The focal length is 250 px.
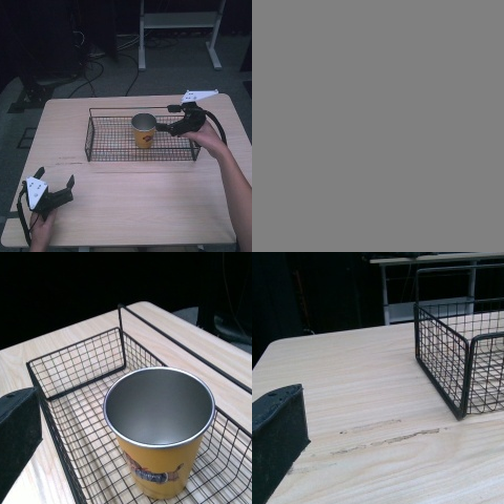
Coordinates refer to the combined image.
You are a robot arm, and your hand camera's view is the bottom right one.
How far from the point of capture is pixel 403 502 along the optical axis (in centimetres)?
15.9

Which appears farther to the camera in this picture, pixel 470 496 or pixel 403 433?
pixel 403 433

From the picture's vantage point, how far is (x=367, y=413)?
0.250m

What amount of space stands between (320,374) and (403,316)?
1345 mm

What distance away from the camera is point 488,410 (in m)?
0.230

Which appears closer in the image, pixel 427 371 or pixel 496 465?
pixel 496 465

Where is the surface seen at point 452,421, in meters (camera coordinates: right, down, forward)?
(0.069, 0.041, 0.223)

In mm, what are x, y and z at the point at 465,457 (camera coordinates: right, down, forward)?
(68, 61, 185)

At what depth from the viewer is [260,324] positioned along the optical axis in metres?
1.426

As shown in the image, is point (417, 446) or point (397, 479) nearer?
point (397, 479)

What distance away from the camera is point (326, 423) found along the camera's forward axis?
0.245 meters

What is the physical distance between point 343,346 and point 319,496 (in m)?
0.287

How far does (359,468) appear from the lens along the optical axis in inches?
7.45

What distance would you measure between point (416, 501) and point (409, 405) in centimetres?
10.8

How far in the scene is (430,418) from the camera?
0.231m

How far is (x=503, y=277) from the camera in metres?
1.711

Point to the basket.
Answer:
[447, 363]

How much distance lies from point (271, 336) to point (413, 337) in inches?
48.63
